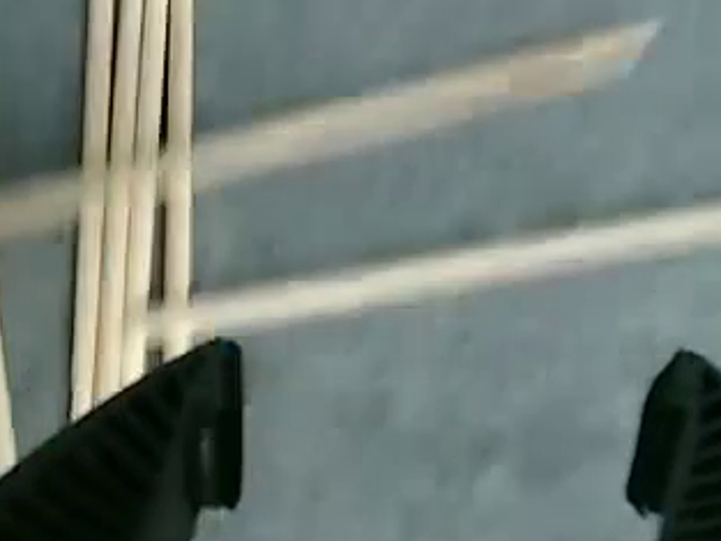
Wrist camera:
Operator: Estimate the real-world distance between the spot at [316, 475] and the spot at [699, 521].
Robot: Close to 14.3 centimetres.
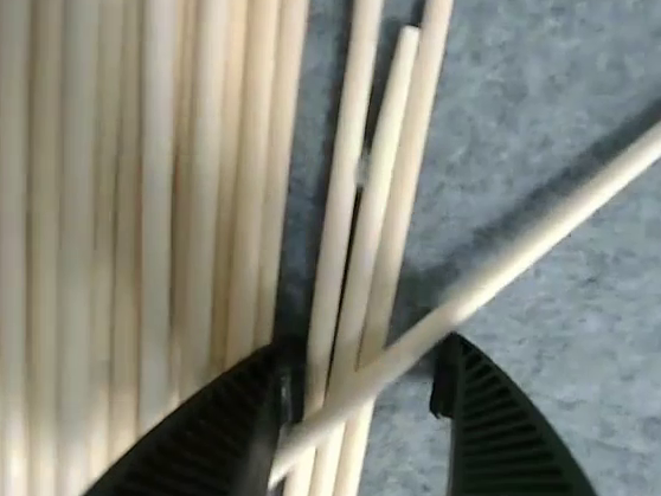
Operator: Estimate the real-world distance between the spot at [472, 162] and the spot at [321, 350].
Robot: Close to 5.3 centimetres.
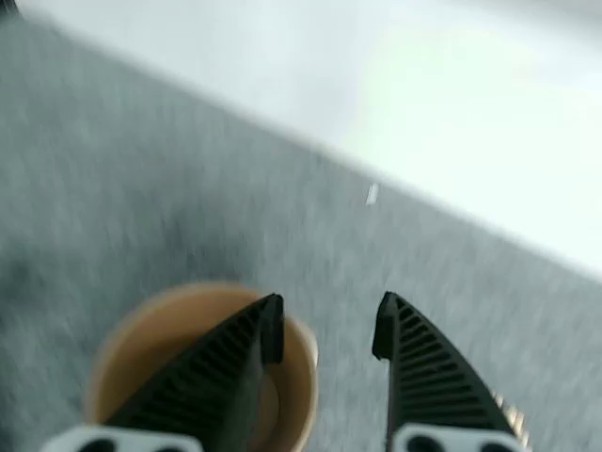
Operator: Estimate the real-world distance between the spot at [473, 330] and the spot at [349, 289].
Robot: Close to 11.2 centimetres.
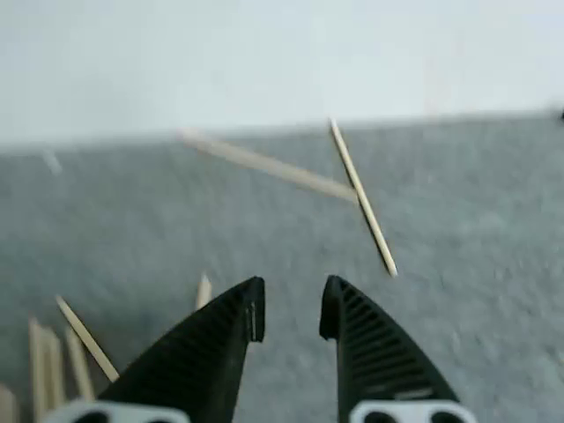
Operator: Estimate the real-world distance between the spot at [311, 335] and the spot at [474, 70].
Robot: Close to 31.9 centimetres.
